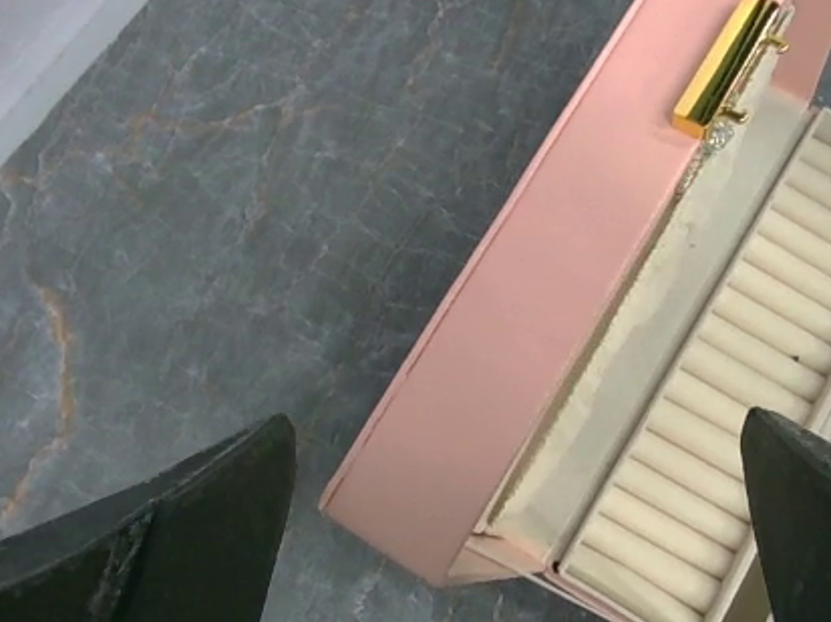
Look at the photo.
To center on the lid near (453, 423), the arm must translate left.
